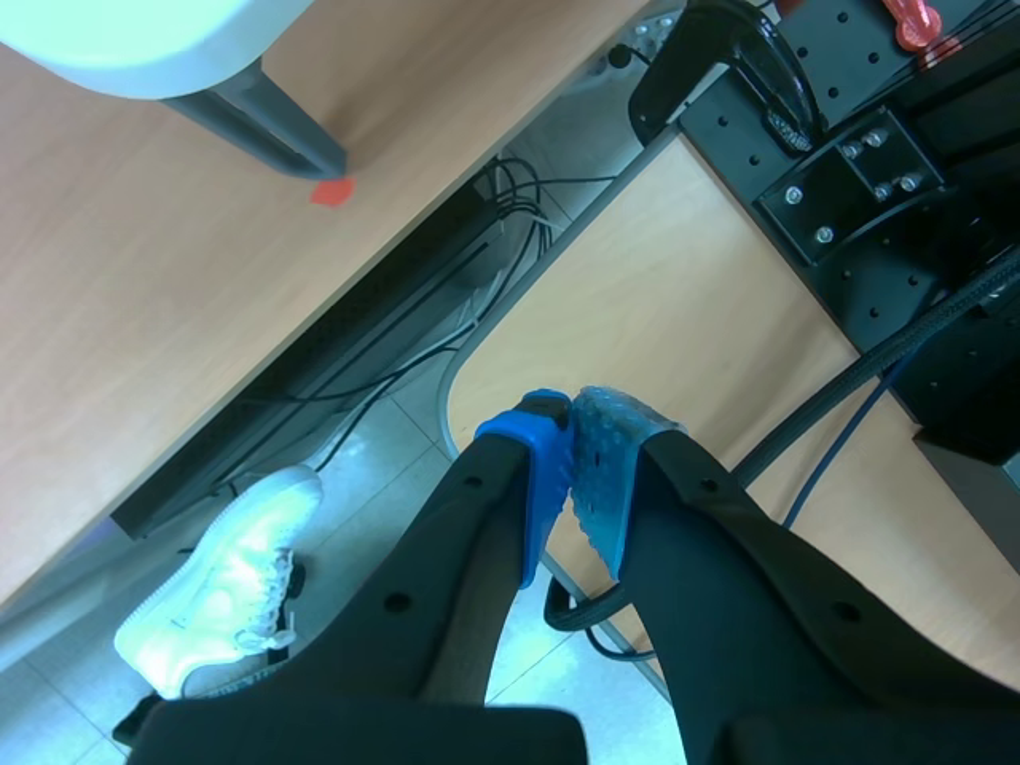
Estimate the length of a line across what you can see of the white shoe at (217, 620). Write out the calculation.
Physical span ≈ 25.7 cm
Edge pixels: (157, 689), (316, 509)
Span in the image = √((316 − 157)² + (689 − 509)²) = 240 px
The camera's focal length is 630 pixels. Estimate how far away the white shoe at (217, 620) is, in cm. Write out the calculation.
Depth = focal length × physical span ÷ span in the image = 630 × 25.7 ÷ 240 = 67.5 cm
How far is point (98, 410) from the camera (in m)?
0.425
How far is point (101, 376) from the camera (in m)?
0.422
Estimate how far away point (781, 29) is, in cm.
36.7
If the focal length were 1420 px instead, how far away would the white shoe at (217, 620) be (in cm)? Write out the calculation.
Depth = focal length × physical span ÷ span in the image = 1420 × 25.7 ÷ 240 = 152.1 cm
